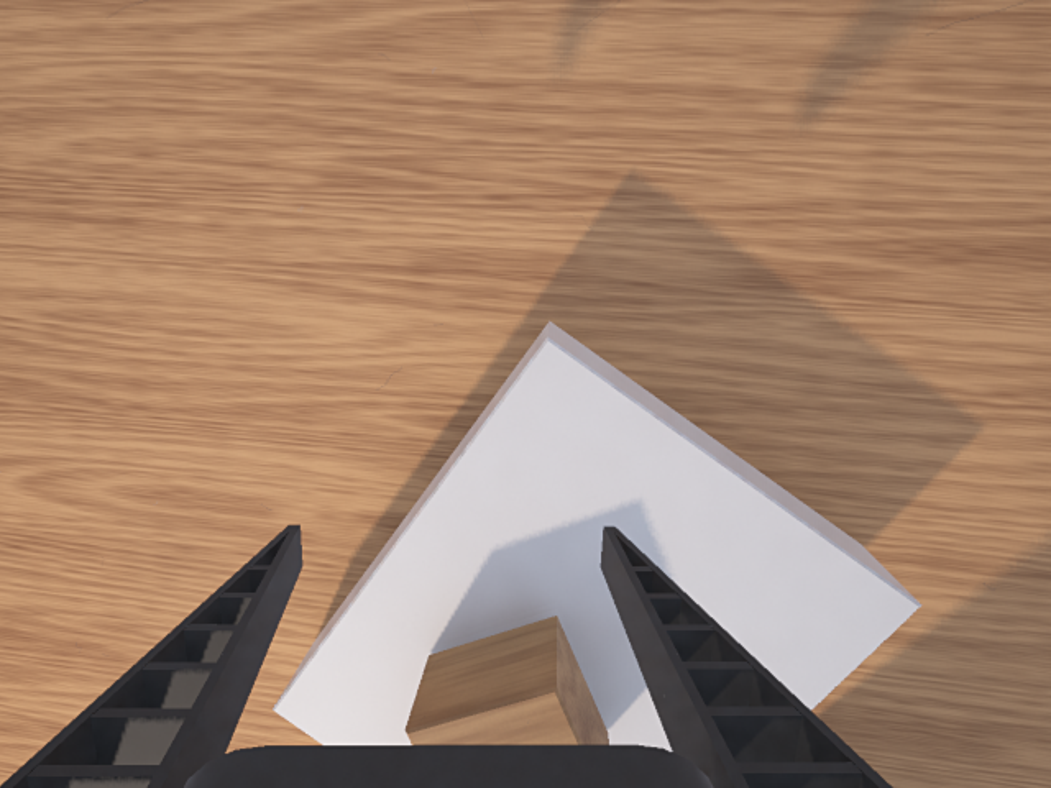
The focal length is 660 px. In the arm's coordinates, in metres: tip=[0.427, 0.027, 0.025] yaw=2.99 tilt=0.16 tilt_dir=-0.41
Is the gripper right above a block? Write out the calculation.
Block: at (506, 693)
Going straight down, the gripper lands at: (479, 471)
Offset right in the image ≈ 0.012 m
Offset up in the image ≈ -0.050 m
Image right, in the arm's axes = (cos(yaw), sin(yaw)) = (cos(2.99), sin(2.99)) = (-0.989, 0.151)
Image up, in the arm's axes = (-sin(yaw), cos(yaw)) = (-0.151, -0.989)
Move = offset right · image right + offset up · image up = 0.012 · (-0.989, 0.151) + (-0.050) · (-0.151, -0.989) = (-0.004, 0.051) m
New position = tip + move = (0.427, 0.027) + (-0.004, 0.051) = (0.423, 0.078) m
Length of the move = √((-0.004)² + 0.051²) = 0.051 m
Lined up (within 0.02 m)? 0.051 ≥ 0.02, so no
